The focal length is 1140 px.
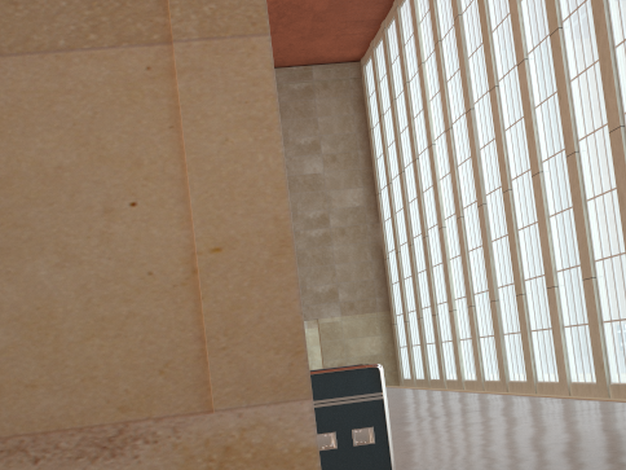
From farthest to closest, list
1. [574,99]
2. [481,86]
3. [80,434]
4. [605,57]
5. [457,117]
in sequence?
[457,117] > [481,86] > [574,99] > [605,57] > [80,434]

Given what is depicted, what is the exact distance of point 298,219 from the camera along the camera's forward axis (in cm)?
6111

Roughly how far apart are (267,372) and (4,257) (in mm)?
1547

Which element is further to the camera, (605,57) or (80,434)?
(605,57)

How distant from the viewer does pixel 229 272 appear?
6355 mm

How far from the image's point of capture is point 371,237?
61.4 meters

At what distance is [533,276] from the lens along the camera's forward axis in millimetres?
36572

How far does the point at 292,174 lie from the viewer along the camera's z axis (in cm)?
6141

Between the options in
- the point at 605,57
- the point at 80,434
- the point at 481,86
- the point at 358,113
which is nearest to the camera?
the point at 80,434

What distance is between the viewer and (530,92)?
34793 mm

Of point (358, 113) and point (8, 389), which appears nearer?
point (8, 389)

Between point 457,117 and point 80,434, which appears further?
point 457,117

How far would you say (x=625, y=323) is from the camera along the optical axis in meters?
29.3

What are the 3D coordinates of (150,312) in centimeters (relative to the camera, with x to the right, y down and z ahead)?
(-89, 43, 631)

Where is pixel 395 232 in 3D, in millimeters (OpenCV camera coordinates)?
(4156, -122, 57631)

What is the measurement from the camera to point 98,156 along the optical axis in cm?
638

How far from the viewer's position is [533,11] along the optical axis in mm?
34110

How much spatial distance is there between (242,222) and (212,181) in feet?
0.91

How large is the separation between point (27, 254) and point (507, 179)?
3263 cm

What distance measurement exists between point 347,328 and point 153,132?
54.6 m

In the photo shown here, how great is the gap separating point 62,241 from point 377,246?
55340 millimetres

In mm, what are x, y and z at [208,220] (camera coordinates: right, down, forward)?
(-574, -77, 6376)

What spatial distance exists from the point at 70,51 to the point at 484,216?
35.4m
